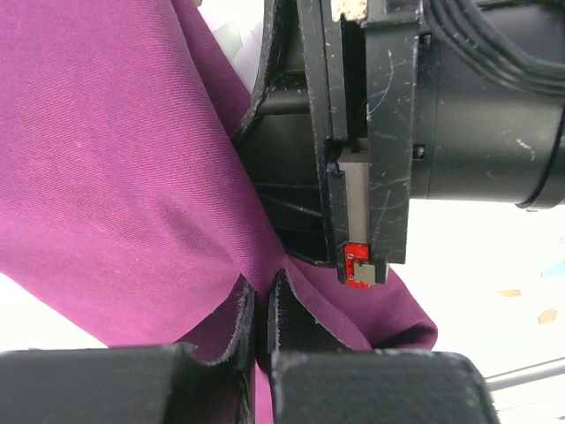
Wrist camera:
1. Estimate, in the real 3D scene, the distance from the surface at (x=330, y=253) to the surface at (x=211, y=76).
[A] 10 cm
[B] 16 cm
A
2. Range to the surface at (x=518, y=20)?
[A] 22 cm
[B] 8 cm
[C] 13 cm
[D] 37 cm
B
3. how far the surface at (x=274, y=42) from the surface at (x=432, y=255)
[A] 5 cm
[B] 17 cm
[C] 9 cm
B
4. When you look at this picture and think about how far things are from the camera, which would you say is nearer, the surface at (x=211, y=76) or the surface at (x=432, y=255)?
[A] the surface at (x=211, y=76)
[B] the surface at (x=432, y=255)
A
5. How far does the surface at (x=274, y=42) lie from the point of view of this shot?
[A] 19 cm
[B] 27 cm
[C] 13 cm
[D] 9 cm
D
